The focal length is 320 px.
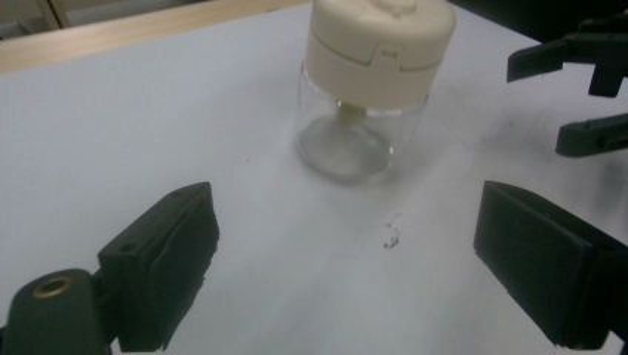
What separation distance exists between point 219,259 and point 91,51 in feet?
0.95

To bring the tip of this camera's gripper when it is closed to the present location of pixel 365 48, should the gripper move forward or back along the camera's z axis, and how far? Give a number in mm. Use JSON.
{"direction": "forward", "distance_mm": 43}

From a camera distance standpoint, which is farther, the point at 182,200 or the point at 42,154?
the point at 42,154

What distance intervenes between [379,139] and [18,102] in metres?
0.27

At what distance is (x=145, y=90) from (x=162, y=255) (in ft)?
0.81

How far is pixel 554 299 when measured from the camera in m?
0.07

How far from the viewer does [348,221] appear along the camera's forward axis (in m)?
0.21

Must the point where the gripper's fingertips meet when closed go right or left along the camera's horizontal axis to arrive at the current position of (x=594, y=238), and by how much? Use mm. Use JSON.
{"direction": "right", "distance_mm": 46}

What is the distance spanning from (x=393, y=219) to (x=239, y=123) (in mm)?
142

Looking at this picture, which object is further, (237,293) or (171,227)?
(237,293)

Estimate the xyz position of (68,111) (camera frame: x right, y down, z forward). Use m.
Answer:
(-0.186, -0.050, 0.242)

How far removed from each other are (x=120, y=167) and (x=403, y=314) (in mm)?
202

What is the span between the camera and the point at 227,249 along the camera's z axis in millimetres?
190

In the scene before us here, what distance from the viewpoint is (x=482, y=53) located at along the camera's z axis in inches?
15.94

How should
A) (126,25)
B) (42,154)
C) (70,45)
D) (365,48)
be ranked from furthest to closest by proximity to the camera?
(126,25)
(70,45)
(42,154)
(365,48)

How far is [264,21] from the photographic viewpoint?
1.253 feet

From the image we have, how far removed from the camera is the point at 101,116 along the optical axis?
0.24 m

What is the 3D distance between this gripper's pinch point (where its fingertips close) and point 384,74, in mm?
83

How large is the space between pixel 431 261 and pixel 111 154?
226mm

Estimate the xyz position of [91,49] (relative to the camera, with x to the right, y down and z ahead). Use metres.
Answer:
(-0.233, -0.134, 0.333)

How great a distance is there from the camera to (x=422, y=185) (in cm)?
24.5

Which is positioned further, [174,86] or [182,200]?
[174,86]

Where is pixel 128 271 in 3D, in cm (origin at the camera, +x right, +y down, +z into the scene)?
(-3.5, 1.8, 6.0)

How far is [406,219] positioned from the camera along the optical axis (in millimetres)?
222

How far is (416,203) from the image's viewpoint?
0.23 metres

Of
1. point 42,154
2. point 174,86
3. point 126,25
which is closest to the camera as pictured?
point 42,154

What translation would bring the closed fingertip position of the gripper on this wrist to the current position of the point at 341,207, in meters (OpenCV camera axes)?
(0.009, 0.013, 0.107)
